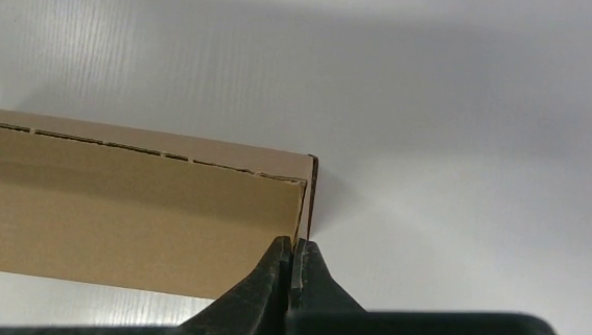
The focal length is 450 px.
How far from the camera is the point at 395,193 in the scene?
0.355m

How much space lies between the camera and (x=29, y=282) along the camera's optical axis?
364 millimetres

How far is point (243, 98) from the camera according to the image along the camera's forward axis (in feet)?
1.189

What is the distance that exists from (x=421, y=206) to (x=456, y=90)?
96 mm

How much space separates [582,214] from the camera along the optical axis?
0.348m

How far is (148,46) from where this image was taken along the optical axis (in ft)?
1.204

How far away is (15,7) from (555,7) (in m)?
0.428

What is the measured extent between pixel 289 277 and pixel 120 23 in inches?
12.78

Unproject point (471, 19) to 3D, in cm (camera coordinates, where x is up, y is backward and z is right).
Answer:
(11.7, -35.8, 13.9)

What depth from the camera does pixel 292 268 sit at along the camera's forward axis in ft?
0.371

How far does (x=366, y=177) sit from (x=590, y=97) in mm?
189

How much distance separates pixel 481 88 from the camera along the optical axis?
35.5 cm

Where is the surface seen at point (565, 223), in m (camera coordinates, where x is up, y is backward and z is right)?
(-0.045, -0.348, 0.214)

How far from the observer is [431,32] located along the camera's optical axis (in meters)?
0.359

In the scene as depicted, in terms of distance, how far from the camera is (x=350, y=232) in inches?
13.96

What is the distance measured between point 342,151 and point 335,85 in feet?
0.173

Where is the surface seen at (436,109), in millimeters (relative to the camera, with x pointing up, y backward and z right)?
(46, -356, 111)

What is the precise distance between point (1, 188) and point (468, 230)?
30.8cm
